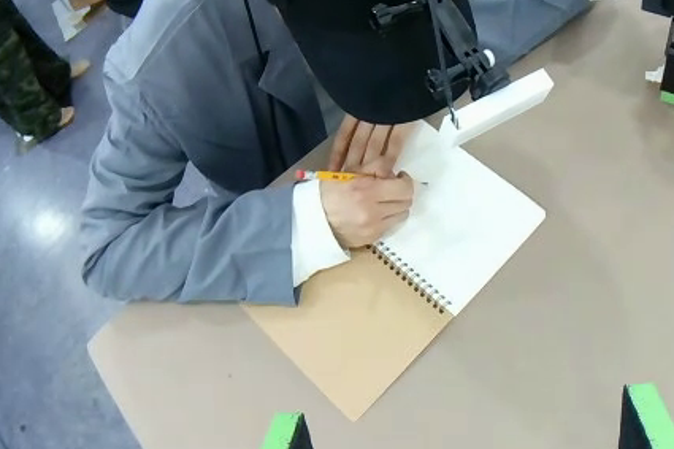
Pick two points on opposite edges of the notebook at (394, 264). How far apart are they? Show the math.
Physical span ≈ 28.1 cm
Opposite edges: (298, 366), (487, 168)
Span in the image = √((487 − 298)² + (366 − 168)²) = 274 px
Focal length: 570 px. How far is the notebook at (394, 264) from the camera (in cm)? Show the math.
Distance = focal length × physical span ÷ span in the image = 570 × 28.1 ÷ 274 = 58.5 cm
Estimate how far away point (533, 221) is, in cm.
57.3
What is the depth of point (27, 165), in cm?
175.0
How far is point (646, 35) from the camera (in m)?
0.639
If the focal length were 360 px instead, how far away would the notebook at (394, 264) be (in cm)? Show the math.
Distance = focal length × physical span ÷ span in the image = 360 × 28.1 ÷ 274 = 36.9 cm
